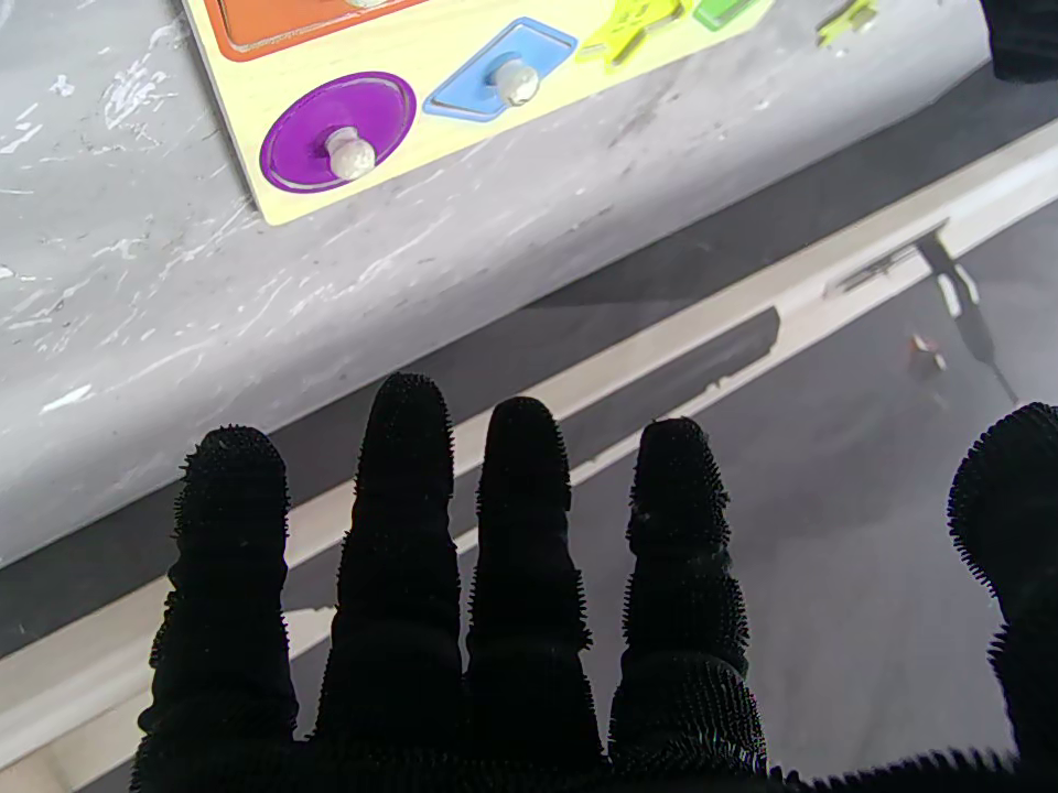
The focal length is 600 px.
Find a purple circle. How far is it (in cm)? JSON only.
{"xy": [367, 102], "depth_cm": 16.8}
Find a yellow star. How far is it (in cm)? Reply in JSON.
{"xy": [607, 40], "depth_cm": 20.9}
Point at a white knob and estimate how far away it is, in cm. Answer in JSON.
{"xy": [353, 152], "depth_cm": 17.1}
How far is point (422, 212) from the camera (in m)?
0.265
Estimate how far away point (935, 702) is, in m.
0.650
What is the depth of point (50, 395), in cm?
23.0
